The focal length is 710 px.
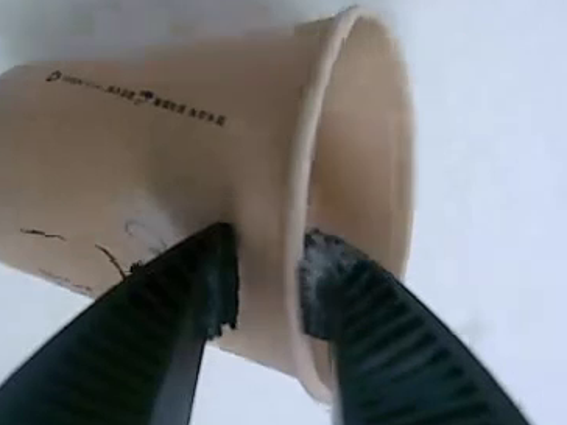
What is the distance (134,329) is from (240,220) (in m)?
0.034

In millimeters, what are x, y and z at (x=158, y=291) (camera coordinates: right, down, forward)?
(-21, 13, 117)

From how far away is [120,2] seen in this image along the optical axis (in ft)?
0.582

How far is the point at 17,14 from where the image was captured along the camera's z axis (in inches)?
6.95

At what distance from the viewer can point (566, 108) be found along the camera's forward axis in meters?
0.207

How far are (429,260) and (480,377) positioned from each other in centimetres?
13.8

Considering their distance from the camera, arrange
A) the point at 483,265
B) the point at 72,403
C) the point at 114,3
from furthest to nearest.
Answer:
the point at 483,265 → the point at 114,3 → the point at 72,403

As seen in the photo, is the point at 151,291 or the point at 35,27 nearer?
the point at 151,291

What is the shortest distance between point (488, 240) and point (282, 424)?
0.340 ft

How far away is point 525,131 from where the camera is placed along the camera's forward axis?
0.690ft

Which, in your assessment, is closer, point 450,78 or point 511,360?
point 450,78

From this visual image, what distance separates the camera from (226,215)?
5.33 inches

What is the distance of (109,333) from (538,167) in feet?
0.510

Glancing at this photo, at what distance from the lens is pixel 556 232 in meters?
0.233

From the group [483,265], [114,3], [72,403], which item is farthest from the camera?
[483,265]

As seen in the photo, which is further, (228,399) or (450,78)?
(228,399)

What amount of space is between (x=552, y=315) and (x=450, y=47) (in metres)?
0.111

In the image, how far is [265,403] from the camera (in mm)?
264

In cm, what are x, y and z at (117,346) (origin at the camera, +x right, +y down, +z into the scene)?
(-2.4, 1.9, 10.4)

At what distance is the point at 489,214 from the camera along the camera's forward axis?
0.226 meters

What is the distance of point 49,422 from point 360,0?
0.133 metres

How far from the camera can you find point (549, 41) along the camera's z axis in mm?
195

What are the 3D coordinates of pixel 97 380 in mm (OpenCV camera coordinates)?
(-25, 23, 97)
